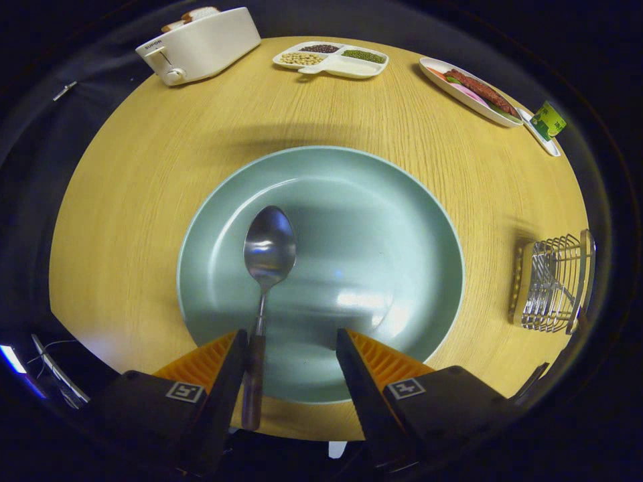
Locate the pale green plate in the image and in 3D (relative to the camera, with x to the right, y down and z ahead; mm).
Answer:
(394, 221), at (58, -18, 165)

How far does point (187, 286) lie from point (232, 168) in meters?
0.128

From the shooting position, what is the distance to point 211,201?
0.142m

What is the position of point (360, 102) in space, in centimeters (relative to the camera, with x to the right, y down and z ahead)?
(5.1, -18.1, 20.1)

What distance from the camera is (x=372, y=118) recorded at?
196mm

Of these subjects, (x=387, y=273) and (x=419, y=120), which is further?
(x=419, y=120)

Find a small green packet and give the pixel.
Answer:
[548,120]

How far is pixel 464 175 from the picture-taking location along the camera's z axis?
0.181m

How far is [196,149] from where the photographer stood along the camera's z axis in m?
0.191

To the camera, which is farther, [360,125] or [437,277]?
[360,125]

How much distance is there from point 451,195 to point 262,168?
0.170 m

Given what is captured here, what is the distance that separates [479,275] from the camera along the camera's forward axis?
16.2 cm

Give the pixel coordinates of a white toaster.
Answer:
[200,43]

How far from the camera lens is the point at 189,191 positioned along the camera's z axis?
0.590ft

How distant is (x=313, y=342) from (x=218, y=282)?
9.0cm

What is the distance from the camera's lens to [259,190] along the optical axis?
0.164 metres

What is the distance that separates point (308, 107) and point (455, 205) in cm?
18.9

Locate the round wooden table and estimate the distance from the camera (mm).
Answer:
[140,201], 179 mm

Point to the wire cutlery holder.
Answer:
[555, 282]

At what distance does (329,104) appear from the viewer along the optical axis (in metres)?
0.201

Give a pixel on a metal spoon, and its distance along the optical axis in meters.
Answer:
(268, 251), 0.153 meters

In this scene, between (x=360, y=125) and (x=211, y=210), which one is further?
(x=360, y=125)

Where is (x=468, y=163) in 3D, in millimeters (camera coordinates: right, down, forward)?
(162, -96, 183)
